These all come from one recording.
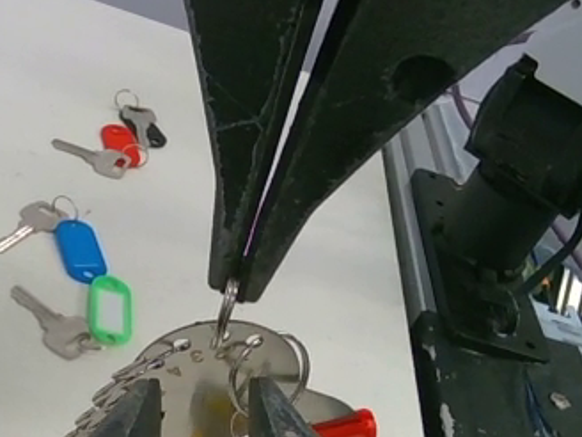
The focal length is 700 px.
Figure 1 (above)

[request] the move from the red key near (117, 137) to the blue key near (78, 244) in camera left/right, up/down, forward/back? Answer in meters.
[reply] 0.009 left / 0.080 down / 0.092 back
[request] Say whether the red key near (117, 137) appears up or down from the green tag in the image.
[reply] up
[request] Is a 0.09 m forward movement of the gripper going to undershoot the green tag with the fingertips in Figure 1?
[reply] yep
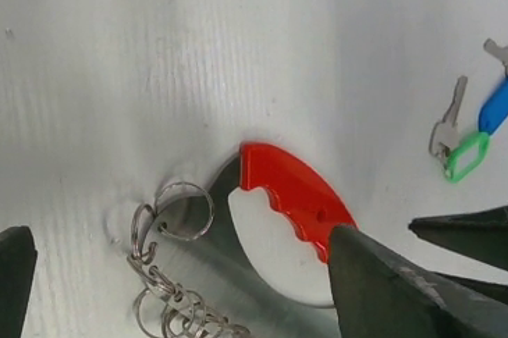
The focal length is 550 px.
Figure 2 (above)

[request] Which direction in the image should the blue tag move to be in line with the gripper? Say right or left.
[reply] left
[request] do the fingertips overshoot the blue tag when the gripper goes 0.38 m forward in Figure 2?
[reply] yep
